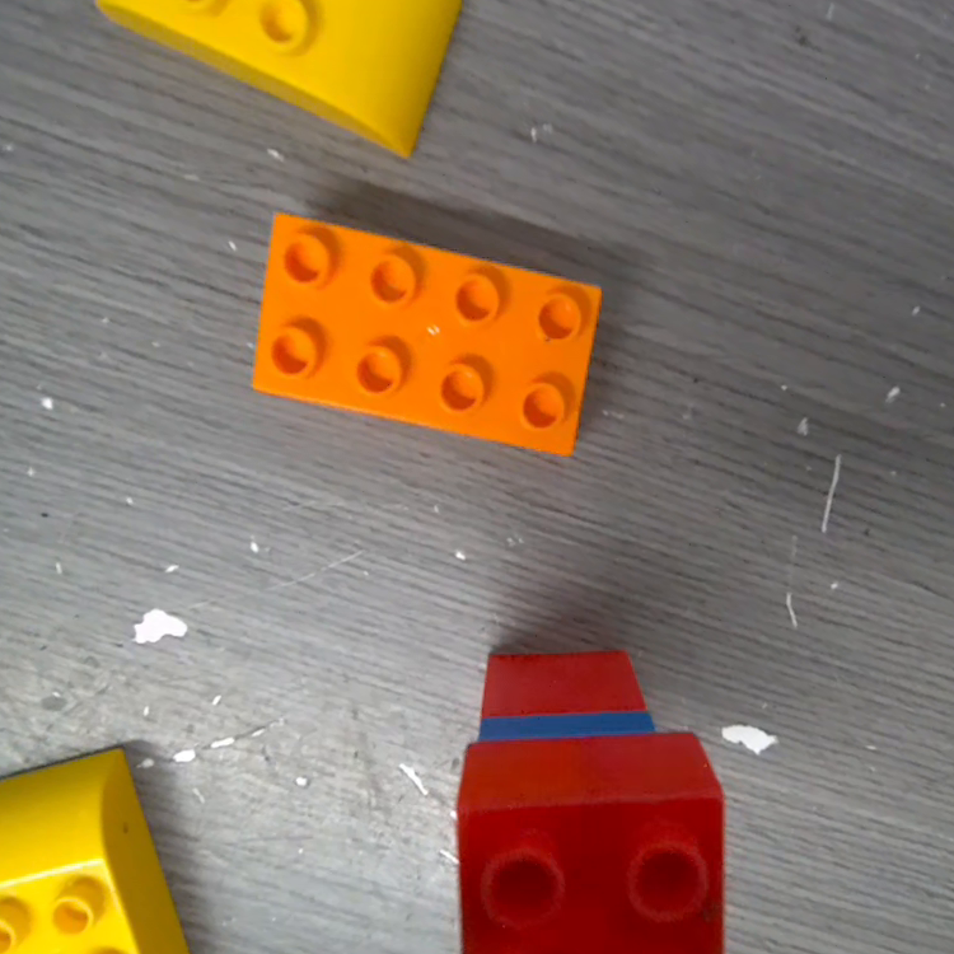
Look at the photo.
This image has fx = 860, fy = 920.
Input: Need the orange brick at x=408, y=333's length. No need to be exact. Reply in plain English.
Output: The real-world length of the orange brick at x=408, y=333 comes to approximately 0.06m.
Input: What's the depth to the orange brick at x=408, y=333? No need to be exact. Reply in plain English.
Output: The orange brick at x=408, y=333 lies at roughly 0.16m from the camera.
